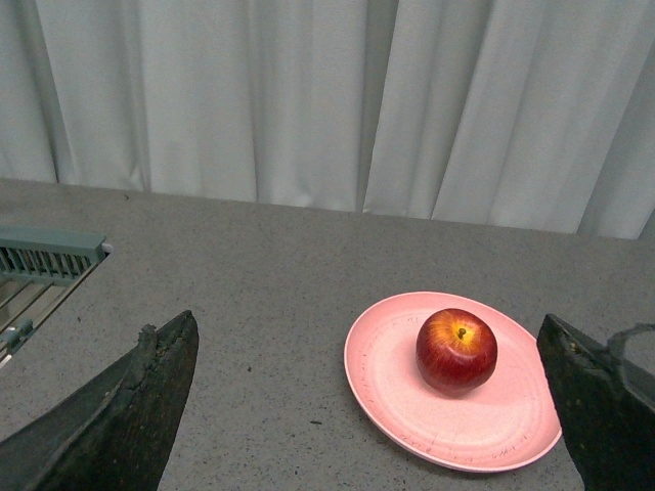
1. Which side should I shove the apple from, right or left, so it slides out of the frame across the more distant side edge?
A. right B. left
A.
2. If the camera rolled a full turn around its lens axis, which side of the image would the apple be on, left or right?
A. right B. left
A.
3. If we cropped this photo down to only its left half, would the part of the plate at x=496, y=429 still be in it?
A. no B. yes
A.
